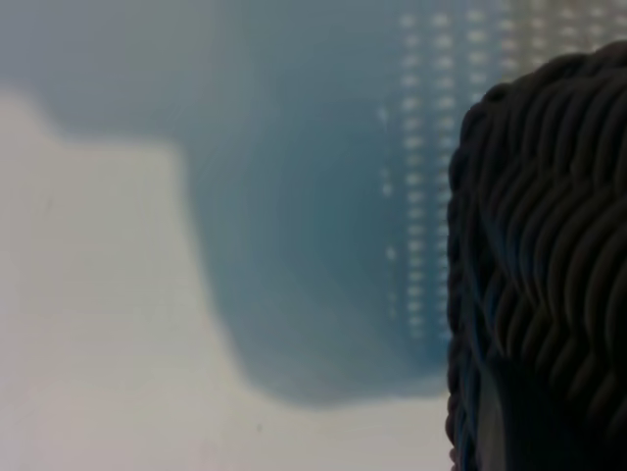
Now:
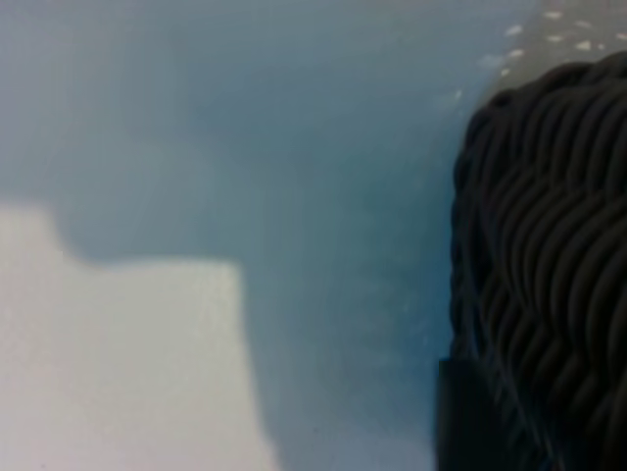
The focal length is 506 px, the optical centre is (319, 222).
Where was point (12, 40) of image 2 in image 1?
out of view
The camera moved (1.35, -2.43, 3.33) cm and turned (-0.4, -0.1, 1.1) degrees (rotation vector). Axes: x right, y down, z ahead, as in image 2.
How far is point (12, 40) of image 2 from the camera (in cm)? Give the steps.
Same point in image 1: out of view, so can't triangulate
Estimated depth: about 10.0 cm
